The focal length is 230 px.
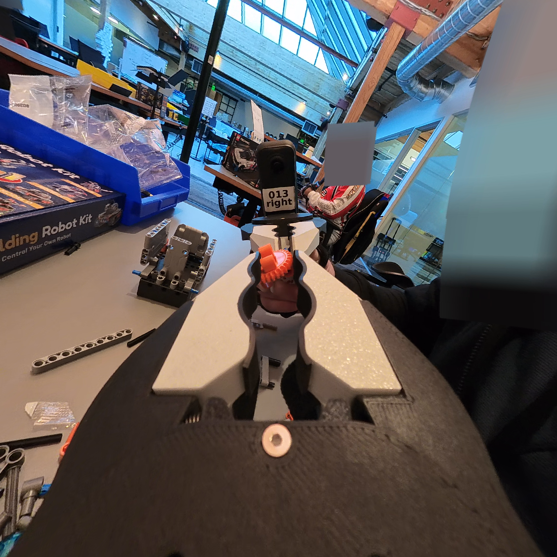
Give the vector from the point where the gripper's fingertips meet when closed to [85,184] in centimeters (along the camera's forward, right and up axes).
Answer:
(18.0, -27.5, 11.8)

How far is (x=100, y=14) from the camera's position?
4986 millimetres

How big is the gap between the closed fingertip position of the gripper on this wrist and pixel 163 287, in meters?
0.19

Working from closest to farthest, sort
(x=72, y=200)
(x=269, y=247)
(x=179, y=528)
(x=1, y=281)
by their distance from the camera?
1. (x=179, y=528)
2. (x=269, y=247)
3. (x=1, y=281)
4. (x=72, y=200)

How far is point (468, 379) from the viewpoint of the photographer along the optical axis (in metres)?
0.25

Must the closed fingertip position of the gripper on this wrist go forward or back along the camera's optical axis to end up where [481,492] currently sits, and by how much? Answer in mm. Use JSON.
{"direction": "back", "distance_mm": 106}

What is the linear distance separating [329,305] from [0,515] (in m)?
0.19

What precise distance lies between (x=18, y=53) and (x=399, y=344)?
2.41 metres

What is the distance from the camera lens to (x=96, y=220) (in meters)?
0.33

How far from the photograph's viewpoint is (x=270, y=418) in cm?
22.6

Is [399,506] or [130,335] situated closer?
[399,506]

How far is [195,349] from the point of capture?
74 mm

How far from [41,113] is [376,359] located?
1.885ft

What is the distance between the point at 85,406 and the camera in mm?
172

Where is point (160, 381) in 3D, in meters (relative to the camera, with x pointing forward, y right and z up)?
(0.065, -0.033, -0.029)

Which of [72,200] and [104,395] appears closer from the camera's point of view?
[104,395]

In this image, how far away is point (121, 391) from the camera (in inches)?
2.45

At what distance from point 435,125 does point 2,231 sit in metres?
5.32

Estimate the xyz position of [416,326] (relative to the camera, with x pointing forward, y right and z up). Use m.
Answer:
(0.363, 0.214, -0.074)

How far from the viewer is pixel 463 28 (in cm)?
218.9

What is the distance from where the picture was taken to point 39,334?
19.9 cm

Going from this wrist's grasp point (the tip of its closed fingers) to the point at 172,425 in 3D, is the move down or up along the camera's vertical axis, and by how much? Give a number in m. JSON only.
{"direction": "down", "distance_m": 0.050}

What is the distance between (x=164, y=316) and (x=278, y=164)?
0.22m

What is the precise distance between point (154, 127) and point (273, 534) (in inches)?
25.72

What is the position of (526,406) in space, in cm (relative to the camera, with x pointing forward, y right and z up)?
(20.8, 22.1, -11.4)

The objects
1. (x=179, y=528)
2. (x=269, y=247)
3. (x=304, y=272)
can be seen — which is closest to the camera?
(x=179, y=528)

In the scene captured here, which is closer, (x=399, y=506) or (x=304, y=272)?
(x=399, y=506)
